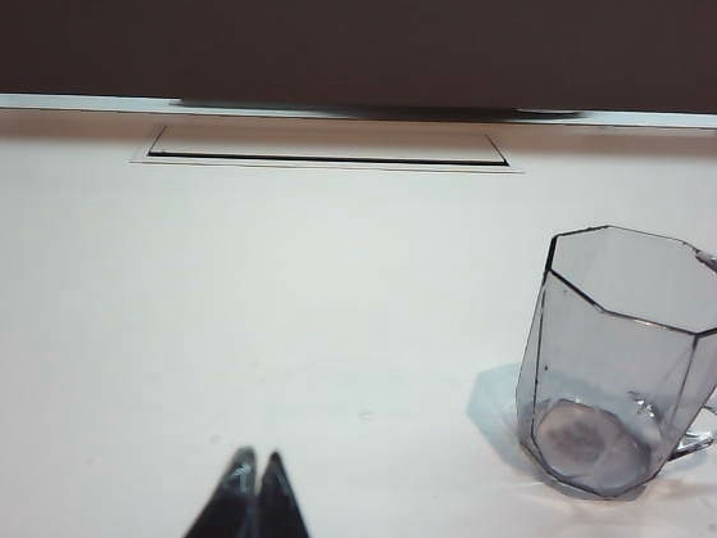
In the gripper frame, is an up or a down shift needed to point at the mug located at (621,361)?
down
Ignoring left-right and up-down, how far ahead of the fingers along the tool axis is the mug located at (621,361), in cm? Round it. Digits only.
11
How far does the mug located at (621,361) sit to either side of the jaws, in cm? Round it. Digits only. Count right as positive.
12
